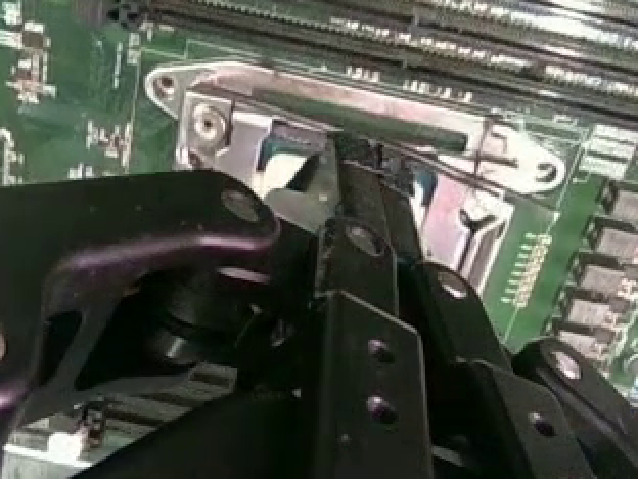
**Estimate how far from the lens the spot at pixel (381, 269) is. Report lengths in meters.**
0.116 m.

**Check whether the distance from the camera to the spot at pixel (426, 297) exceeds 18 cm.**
No.

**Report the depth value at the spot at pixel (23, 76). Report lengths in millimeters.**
194 mm.

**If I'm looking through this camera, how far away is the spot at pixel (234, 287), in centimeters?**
10.6 cm.

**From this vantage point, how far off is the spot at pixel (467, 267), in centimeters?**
20.7 cm.

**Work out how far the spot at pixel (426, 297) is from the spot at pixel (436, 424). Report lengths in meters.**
0.022 m.

